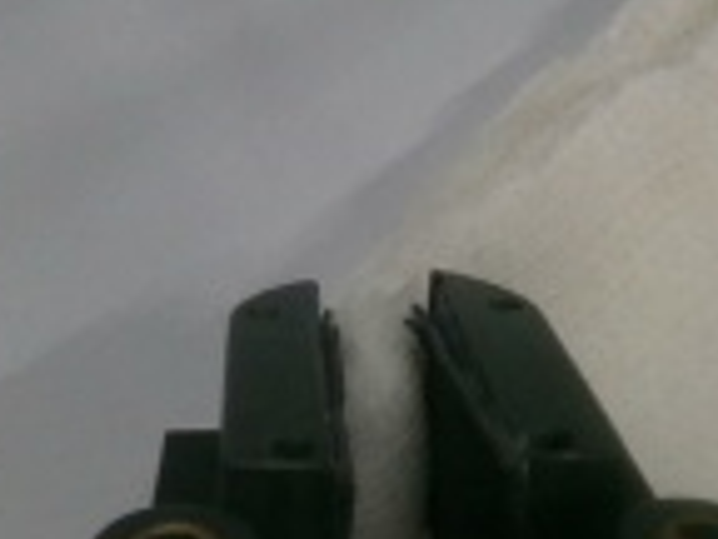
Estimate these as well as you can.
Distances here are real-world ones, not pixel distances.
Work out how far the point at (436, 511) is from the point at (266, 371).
1.8 centimetres
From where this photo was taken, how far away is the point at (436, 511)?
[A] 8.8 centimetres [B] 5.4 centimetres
A
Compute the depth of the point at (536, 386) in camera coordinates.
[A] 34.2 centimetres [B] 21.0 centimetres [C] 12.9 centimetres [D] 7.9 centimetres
D
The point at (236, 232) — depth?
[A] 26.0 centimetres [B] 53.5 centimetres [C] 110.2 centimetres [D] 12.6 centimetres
D
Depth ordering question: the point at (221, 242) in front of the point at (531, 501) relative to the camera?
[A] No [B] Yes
A
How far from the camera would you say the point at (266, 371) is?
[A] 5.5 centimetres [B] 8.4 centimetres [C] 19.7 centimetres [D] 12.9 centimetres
B
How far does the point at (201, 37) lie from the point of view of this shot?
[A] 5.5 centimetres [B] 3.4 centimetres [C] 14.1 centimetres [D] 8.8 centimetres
C
